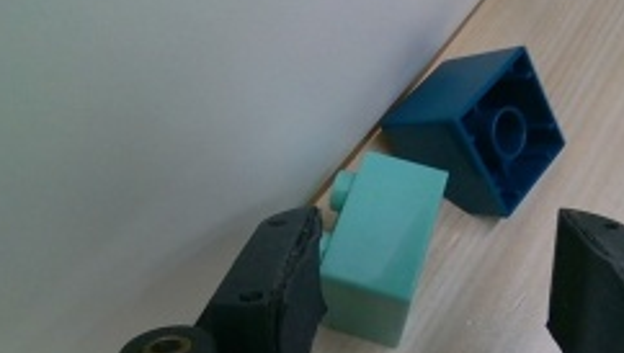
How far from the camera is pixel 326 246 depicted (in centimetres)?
11.2

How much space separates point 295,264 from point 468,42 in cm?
12.7

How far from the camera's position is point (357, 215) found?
0.115 m

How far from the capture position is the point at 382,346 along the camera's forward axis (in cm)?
12.9

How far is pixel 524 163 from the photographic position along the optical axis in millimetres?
146

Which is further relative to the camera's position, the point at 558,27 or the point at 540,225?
the point at 558,27

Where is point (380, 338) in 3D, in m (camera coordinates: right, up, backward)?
(0.016, -0.038, -0.126)

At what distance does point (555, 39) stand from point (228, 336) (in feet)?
0.517

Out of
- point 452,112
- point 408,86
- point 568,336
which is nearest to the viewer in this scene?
point 568,336

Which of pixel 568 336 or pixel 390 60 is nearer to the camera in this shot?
pixel 568 336

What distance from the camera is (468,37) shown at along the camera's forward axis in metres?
0.184

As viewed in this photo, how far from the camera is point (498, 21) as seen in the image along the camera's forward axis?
187 mm

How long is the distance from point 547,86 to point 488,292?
7.4 centimetres

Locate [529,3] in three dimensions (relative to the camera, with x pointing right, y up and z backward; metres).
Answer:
(0.076, 0.060, -0.191)

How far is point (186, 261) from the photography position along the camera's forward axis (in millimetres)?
102

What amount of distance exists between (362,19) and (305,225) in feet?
0.133

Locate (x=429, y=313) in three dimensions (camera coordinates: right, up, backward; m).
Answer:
(0.029, -0.034, -0.133)

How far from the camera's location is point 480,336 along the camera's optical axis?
5.07 inches

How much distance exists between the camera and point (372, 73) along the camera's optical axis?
127 mm

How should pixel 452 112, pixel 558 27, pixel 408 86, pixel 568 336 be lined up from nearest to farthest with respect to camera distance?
pixel 568 336
pixel 452 112
pixel 408 86
pixel 558 27

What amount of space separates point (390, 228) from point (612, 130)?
92 millimetres

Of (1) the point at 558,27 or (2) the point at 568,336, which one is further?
(1) the point at 558,27

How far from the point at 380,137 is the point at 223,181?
66mm
